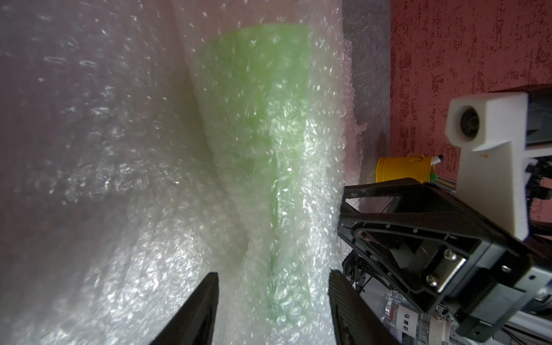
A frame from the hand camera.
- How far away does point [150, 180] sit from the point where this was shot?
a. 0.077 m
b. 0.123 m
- b. 0.123 m
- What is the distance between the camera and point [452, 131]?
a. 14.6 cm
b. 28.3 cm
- a. 14.6 cm
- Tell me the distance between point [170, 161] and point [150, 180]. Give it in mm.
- 17 mm
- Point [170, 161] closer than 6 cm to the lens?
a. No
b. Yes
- a. No
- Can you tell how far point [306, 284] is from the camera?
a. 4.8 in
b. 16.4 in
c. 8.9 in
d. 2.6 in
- a. 4.8 in
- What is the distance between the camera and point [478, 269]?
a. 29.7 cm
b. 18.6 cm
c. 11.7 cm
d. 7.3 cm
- c. 11.7 cm
